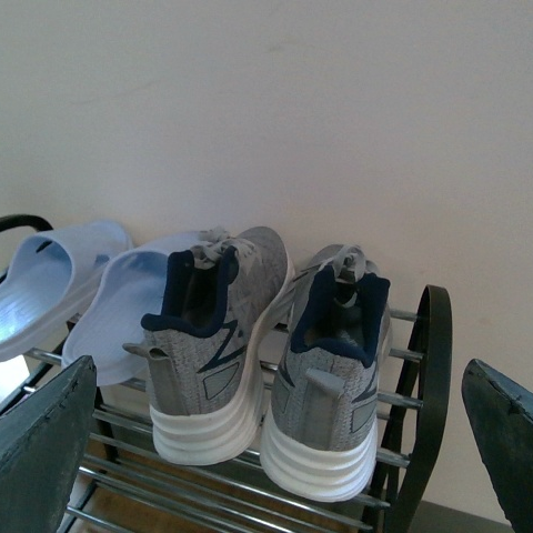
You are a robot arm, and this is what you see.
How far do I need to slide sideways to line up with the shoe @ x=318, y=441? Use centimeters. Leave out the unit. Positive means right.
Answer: +4
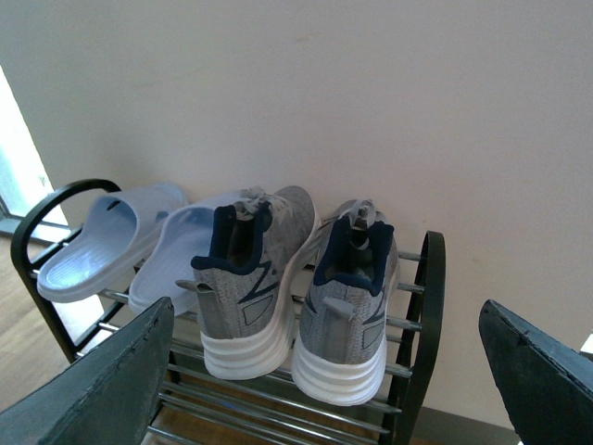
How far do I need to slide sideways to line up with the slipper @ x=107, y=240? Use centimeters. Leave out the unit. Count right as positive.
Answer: -25
